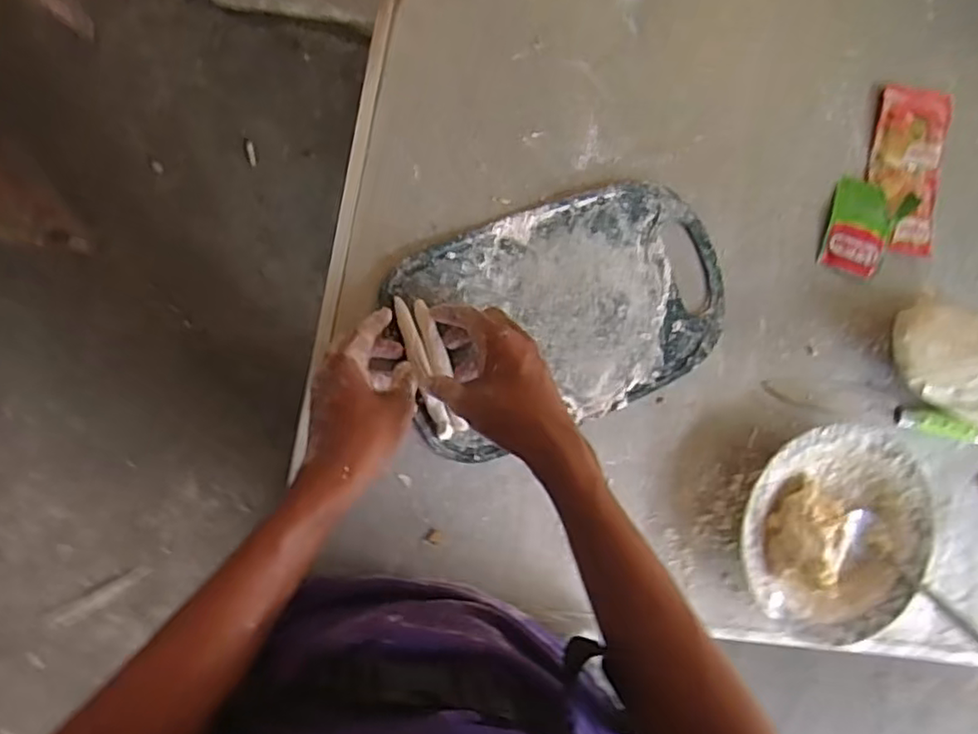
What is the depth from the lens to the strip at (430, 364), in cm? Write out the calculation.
Edge pixels: (395, 295), (450, 438)
Actual size parallel to the image plane ~ 12.5 cm
Size in the image = sqrt((450 - 395)**2 + (438 - 295)**2) = 153 px
Focal length ~ 650 px
Distance = focal length * actual size / size in the image = 650 * 12.5 / 153 = 53.1 cm
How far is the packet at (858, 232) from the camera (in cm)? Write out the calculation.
Edge pixels: (869, 183), (844, 272)
Actual size parallel to the image plane ~ 8.9 cm
Size in the image = sqrt((869 - 844)**2 + (272 - 183)**2) = 92 px
Distance = focal length * actual size / size in the image = 650 * 8.9 / 92 = 62.9 cm
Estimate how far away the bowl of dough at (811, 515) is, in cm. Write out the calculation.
Edge pixels: (837, 424), (837, 645)
Actual size parallel to the image plane ~ 20.5 cm
Size in the image = 645 - 424 = 221 px
Distance = focal length * actual size / size in the image = 650 * 20.5 / 221 = 60.3 cm
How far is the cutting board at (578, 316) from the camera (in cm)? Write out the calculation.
Edge pixels: (415, 417), (724, 293)
Actual size parallel to the image plane ~ 28.7 cm
Size in the image = sqrt((724 - 415)**2 + (417 - 293)**2) = 333 px
Distance = focal length * actual size / size in the image = 650 * 28.7 / 333 = 56.0 cm
